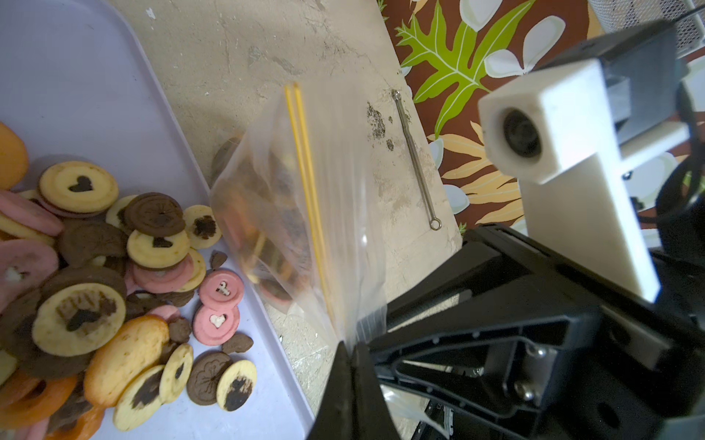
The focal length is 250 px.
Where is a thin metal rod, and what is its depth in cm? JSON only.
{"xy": [434, 223], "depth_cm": 44.5}
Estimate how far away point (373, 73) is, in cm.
41.5
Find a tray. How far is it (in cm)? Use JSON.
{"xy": [84, 106], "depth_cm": 15.9}
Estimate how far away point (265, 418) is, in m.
0.193
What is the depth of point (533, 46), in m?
0.407
